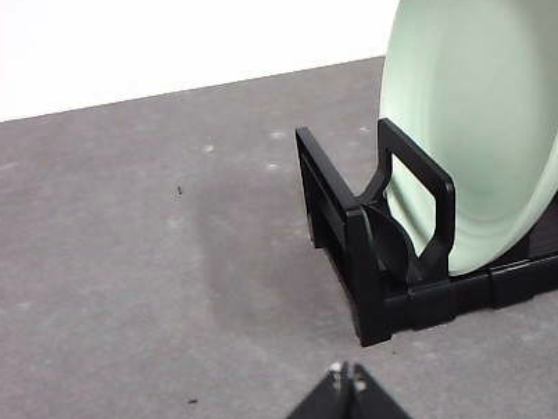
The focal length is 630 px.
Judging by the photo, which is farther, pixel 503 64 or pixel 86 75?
pixel 86 75

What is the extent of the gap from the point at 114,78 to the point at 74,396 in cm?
52.3

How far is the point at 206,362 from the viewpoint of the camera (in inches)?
13.13

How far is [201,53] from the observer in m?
0.783

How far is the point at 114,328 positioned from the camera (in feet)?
1.233

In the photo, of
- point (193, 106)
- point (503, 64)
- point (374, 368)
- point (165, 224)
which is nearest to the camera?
point (374, 368)

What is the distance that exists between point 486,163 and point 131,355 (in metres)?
0.222

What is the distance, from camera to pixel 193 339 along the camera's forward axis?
35.4 cm

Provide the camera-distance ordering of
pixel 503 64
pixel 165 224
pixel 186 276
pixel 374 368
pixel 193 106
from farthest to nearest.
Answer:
pixel 193 106 > pixel 165 224 > pixel 186 276 > pixel 503 64 > pixel 374 368

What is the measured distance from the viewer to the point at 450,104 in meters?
0.387

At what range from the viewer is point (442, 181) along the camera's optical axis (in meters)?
0.308

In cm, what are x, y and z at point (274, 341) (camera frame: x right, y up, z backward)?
(-0.3, -7.2, -34.0)

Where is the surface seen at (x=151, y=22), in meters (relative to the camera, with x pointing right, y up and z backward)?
(-0.142, 0.211, -0.761)

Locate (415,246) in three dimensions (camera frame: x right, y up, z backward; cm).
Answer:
(8.4, -2.2, -38.0)

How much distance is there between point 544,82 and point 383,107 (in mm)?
137

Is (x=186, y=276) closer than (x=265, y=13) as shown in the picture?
Yes

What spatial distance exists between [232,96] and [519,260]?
47.6 centimetres

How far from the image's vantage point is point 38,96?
2.545 ft

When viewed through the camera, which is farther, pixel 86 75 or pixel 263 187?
pixel 86 75

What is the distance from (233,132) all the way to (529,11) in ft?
1.205

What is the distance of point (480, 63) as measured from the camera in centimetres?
35.7

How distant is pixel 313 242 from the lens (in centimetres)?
42.3

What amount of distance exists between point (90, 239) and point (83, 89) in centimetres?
35.0
